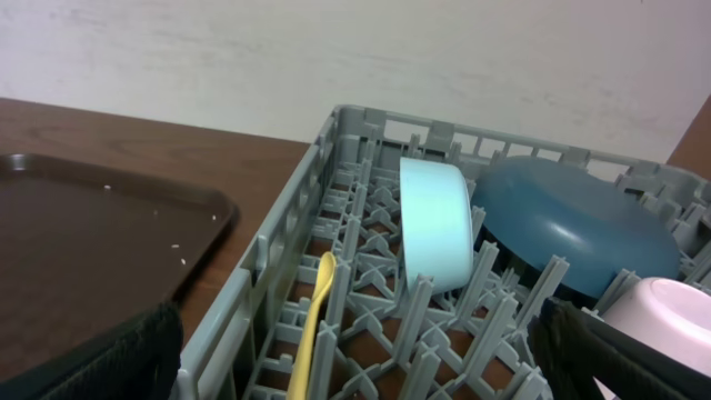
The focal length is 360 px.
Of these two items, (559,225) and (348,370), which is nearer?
(348,370)

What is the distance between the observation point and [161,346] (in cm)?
8.5

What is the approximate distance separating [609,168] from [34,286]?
0.679m

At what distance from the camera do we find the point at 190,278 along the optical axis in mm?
322

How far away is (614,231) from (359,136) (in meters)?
0.322

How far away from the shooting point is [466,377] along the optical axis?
0.259m

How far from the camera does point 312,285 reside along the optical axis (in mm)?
336

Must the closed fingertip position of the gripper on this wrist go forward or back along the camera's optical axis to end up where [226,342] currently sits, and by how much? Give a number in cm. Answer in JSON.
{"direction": "forward", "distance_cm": 8.7}

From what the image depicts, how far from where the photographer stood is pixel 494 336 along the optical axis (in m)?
0.239

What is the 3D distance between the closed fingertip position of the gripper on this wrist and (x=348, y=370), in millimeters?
178

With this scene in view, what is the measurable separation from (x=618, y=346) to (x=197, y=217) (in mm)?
394

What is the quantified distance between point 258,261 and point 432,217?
0.397 ft

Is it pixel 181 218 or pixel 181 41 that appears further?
pixel 181 41

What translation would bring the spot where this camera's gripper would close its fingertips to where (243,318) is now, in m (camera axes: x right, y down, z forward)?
(-0.062, 0.034, 0.112)

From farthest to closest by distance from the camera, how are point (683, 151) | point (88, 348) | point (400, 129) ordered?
point (683, 151) → point (400, 129) → point (88, 348)

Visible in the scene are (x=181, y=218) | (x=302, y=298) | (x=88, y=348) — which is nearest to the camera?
(x=88, y=348)

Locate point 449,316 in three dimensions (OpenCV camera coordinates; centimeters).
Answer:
(8.3, 10.0, 30.6)

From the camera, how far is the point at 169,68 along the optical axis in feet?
1.844

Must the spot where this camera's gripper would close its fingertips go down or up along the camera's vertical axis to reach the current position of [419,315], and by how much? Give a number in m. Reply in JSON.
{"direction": "down", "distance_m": 0.042}

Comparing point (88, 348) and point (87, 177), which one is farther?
point (87, 177)

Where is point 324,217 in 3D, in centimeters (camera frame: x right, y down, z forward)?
(-3.2, 2.2, 42.2)

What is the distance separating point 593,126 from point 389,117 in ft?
1.178

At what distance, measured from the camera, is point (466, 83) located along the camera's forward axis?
1.845 ft

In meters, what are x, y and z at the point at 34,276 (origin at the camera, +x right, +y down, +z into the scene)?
(-0.262, 0.064, 0.296)

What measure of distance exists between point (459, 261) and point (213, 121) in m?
0.496

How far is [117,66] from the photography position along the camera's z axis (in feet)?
1.846

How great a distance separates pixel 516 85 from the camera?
0.561 m
